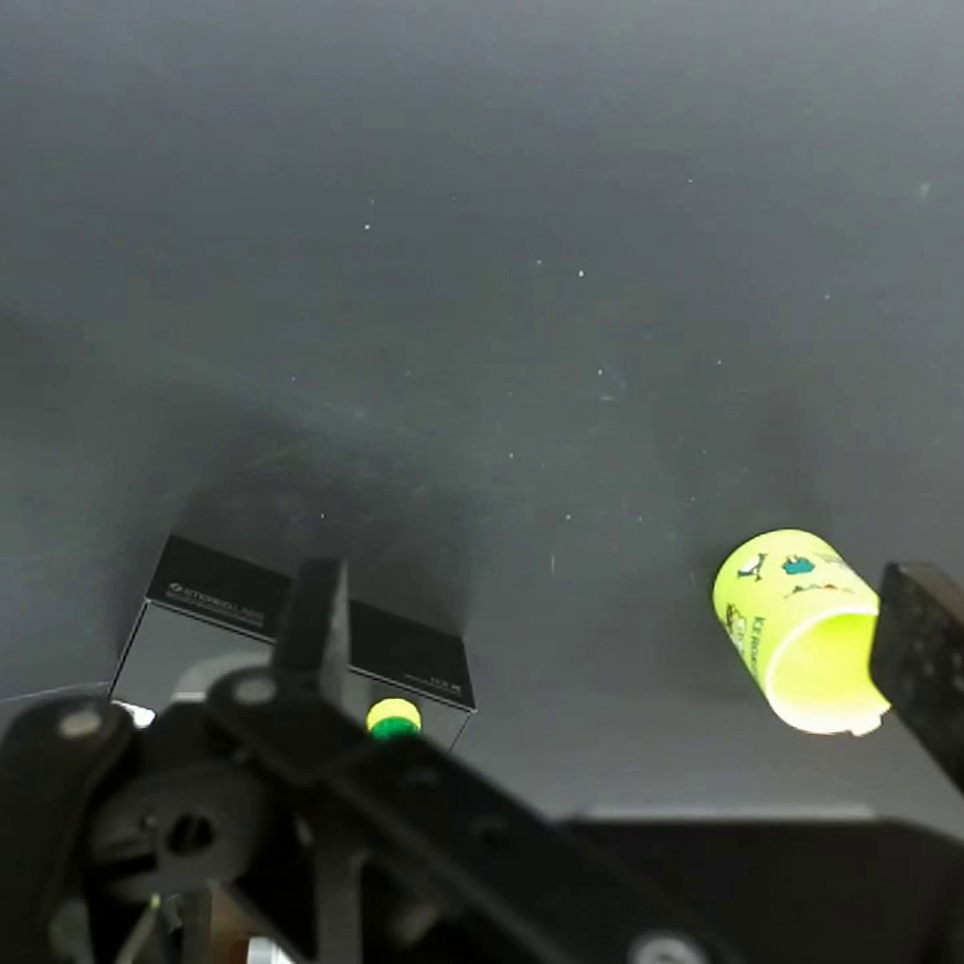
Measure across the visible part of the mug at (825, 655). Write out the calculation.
Real span ≈ 13.2 cm
Edge pixels: (756, 536), (870, 732)
Span in pixels = √((870 - 756)² + (732 - 536)²) = 227 px
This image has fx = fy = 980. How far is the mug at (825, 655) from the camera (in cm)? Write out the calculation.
Depth = focal length × real span / span in pixels = 980 × 13.2 / 227 = 57.0 cm
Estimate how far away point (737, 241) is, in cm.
54.8
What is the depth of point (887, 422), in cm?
59.9
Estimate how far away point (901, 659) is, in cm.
15.2
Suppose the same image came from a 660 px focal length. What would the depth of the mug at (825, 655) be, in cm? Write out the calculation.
Depth = focal length × real span / span in pixels = 660 × 13.2 / 227 = 38.4 cm
